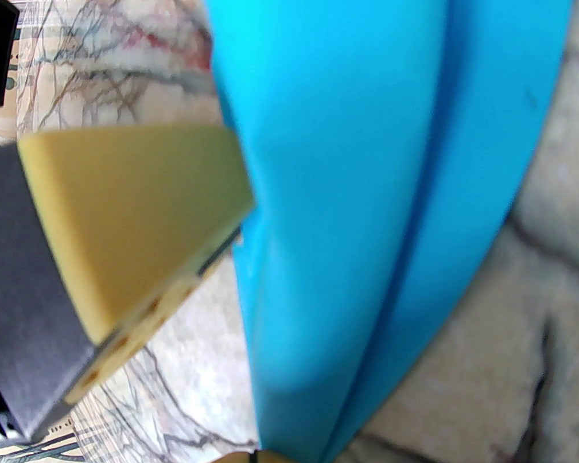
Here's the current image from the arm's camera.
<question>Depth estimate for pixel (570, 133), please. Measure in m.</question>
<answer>0.037</answer>
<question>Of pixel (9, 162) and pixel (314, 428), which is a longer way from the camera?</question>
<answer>pixel (314, 428)</answer>
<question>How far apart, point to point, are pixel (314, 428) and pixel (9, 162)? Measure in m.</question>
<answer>0.078</answer>
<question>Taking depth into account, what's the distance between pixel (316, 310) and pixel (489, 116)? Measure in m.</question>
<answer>0.043</answer>
